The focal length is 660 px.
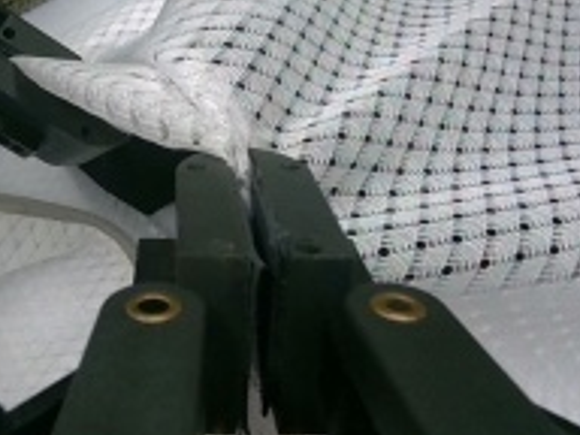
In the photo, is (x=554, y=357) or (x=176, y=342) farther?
(x=554, y=357)

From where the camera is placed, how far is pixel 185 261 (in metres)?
0.078

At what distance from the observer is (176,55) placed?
6.31 inches

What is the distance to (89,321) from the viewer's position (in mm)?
224

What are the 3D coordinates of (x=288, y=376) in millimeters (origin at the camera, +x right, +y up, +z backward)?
(-1, -19, -83)

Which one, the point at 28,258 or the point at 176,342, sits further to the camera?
the point at 28,258

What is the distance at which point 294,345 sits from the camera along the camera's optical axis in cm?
8.2

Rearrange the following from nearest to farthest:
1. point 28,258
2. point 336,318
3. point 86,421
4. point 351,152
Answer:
point 86,421
point 336,318
point 351,152
point 28,258

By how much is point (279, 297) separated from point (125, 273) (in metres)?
0.163

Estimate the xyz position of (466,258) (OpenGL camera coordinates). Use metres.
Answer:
(0.043, -0.010, -0.173)

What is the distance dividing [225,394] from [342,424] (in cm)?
1.4

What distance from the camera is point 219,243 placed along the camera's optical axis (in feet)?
0.267

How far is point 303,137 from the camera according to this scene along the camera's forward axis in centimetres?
17.0

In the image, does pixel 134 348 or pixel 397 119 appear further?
pixel 397 119

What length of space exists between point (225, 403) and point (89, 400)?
27 mm

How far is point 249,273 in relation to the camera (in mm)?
80

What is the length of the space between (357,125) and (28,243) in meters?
0.130

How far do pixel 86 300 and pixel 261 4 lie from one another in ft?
0.396

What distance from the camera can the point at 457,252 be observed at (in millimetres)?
173

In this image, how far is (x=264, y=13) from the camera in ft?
0.574

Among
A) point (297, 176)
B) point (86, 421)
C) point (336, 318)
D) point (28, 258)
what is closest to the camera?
point (86, 421)

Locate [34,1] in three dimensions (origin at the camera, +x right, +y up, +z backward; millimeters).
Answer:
(-128, 109, -308)
